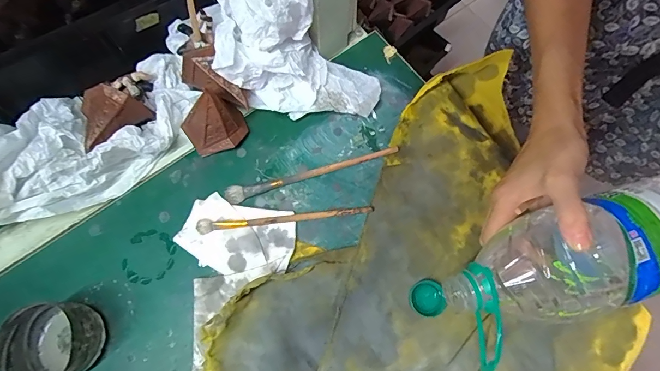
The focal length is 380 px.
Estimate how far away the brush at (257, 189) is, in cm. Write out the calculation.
Opposite edges: (223, 194), (396, 152)
True span across the line of sight: about 18.3 cm
Span in pixels = sqrt((396 - 223)^2 + (194 - 152)^2) = 178 px
Depth = focal length * true span / span in pixels = 380 * 18.3 / 178 = 39.1 cm
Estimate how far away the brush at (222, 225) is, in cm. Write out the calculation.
Opposite edges: (195, 226), (371, 211)
True span across the line of sight: about 17.5 cm
Span in pixels = sqrt((371 - 195)^2 + (226 - 211)^2) = 177 px
Depth = focal length * true span / span in pixels = 380 * 17.5 / 177 = 37.6 cm
